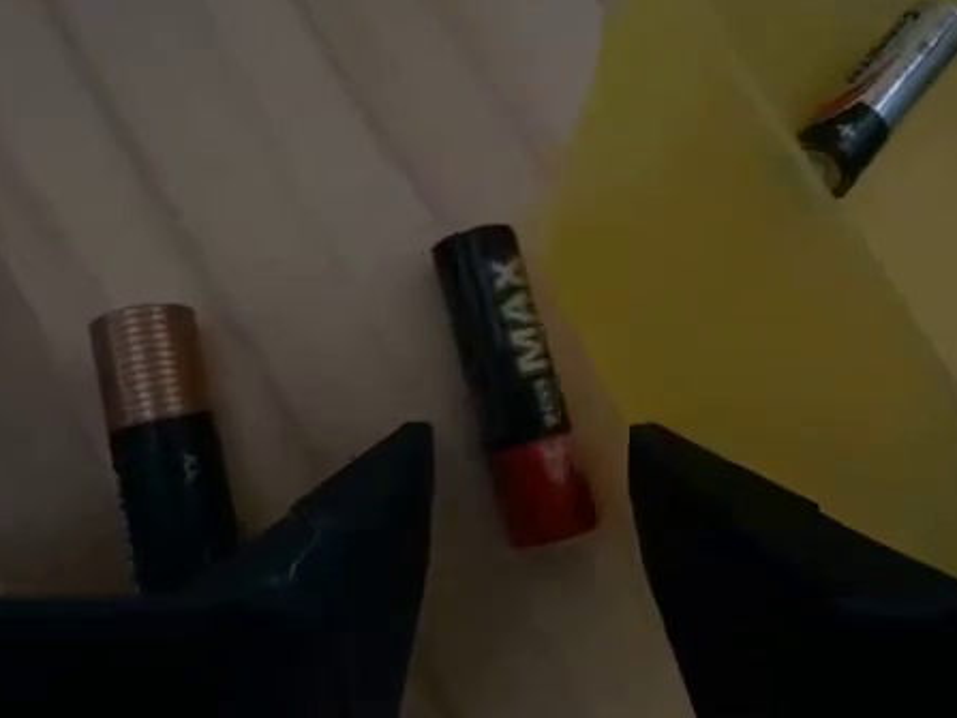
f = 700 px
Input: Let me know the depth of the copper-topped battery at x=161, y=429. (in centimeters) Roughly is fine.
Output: 9
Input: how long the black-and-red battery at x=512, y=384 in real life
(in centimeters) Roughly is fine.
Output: 5
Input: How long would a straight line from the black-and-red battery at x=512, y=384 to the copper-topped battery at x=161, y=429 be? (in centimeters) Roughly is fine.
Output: 5
